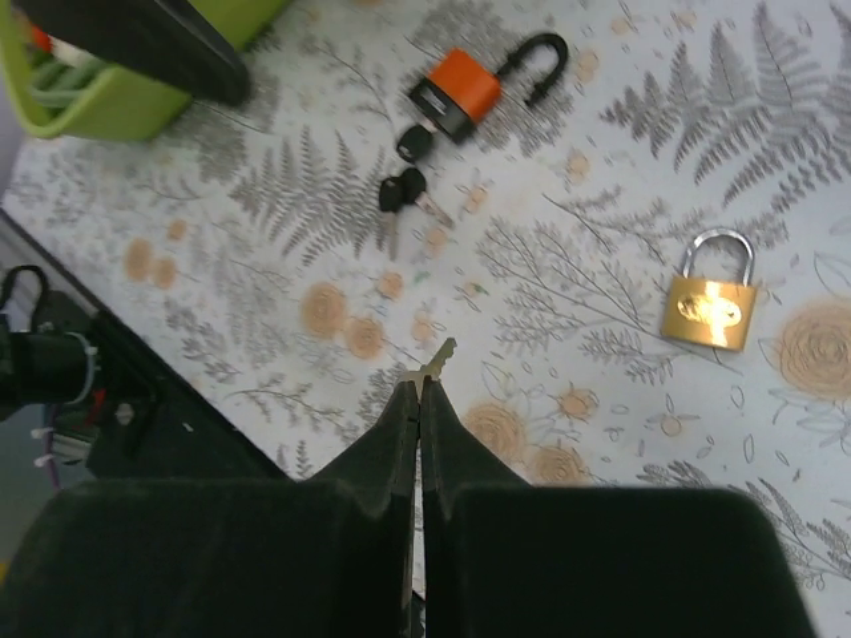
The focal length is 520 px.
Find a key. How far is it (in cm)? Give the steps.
Position in the image: (391, 193)
Opposite edges: (391, 177), (391, 259)
Size in pixels = 259 - 177 = 82 px
Physical size: about 5.3 cm
Distance from the camera = focal length * physical size / size in pixels = 520 * 5.3 / 82 = 33.6 cm
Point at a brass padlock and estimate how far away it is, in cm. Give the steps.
Position in the image: (708, 313)
Opposite edges: (701, 343), (728, 229)
Size in pixels = sqrt((728 - 701)^2 + (343 - 229)^2) = 117 px
Physical size: about 5.8 cm
Distance from the camera = focal length * physical size / size in pixels = 520 * 5.8 / 117 = 25.8 cm
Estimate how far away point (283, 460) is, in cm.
37.3
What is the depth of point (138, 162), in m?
0.47
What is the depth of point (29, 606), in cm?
3.0
